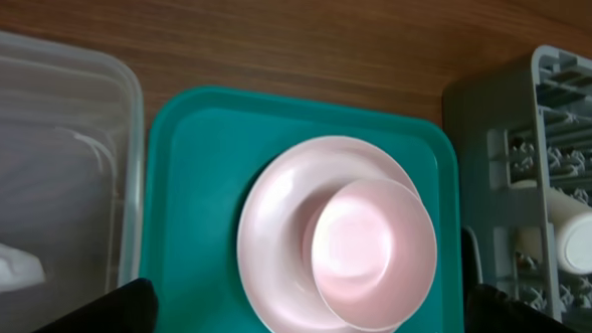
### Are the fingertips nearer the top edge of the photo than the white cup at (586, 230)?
No.

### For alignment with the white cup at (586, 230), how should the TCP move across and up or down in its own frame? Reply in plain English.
In the gripper's frame, pointing the fingers straight at the white cup at (586, 230) calls for a shift of 0.228 metres to the right and 0.083 metres down.

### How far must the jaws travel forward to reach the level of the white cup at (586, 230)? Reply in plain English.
The remaining forward travel before the fingers are even with the white cup at (586, 230) is 0.154 metres.

